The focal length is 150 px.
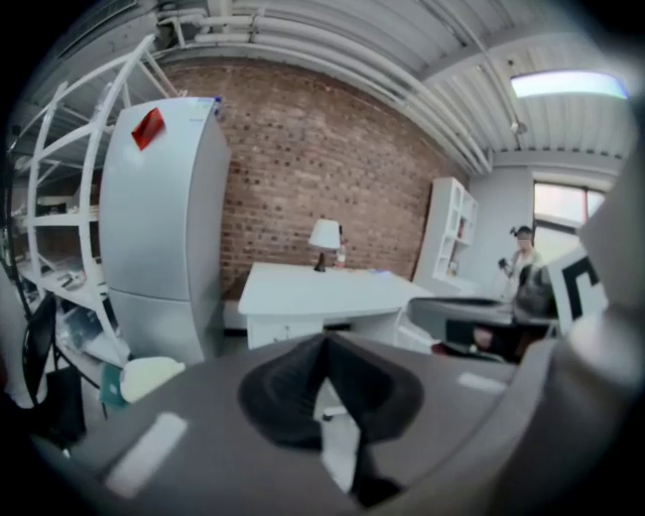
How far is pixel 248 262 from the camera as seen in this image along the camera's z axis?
1.108 metres

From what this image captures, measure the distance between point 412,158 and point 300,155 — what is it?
125.9cm

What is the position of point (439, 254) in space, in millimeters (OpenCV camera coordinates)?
(1277, -53, 1426)

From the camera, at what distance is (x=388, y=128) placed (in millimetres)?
1193

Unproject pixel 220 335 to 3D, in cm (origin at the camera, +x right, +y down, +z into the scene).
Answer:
(-79.4, 58.7, 97.5)

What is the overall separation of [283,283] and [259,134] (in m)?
1.087

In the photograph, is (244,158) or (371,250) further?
(371,250)

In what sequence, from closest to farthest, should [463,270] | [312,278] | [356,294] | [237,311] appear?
[356,294] → [312,278] → [237,311] → [463,270]

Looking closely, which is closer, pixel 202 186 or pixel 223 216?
pixel 202 186

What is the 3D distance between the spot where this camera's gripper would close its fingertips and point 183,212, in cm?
64.5

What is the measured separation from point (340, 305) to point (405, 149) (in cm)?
174.4

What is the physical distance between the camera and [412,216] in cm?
154.8

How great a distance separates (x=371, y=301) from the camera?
0.729 m

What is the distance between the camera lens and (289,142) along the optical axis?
0.975m

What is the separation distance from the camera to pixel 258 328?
1.841ft

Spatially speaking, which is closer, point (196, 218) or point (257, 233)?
point (196, 218)

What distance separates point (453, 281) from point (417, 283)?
0.410 metres

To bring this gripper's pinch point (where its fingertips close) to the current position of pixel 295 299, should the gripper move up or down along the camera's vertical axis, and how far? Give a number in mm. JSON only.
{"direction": "down", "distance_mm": 116}

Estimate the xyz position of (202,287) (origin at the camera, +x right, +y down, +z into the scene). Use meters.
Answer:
(-0.622, 0.147, 0.657)

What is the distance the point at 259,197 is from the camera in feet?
3.339

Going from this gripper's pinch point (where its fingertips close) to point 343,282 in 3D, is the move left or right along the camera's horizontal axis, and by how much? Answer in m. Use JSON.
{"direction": "right", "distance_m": 0.117}

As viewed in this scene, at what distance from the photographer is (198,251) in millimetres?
589

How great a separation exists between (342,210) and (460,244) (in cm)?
210.4

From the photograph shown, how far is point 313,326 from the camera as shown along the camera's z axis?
0.642 metres

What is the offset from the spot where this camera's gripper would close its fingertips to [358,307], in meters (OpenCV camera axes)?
(0.148, 0.162, 0.536)

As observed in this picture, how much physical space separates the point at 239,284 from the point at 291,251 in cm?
50.4

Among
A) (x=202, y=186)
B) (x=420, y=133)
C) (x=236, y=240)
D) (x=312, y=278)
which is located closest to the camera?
(x=202, y=186)
